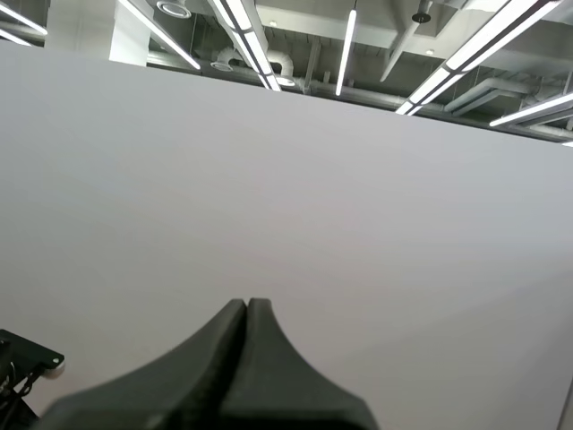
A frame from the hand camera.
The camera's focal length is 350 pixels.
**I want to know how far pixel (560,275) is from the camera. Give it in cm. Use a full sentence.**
Pixel (560,275) has a depth from the camera of 56.5 cm.

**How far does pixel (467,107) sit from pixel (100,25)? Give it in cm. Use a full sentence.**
Pixel (100,25) and pixel (467,107) sit about 431.7 cm from each other.

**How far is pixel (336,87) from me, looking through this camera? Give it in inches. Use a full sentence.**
Along the camera's viewing axis, pixel (336,87) is 185.3 in out.

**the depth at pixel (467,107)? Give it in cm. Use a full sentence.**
The distance between the lens and pixel (467,107) is 451.4 cm.

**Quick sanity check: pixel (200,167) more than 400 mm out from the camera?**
yes

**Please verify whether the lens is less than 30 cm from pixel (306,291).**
no

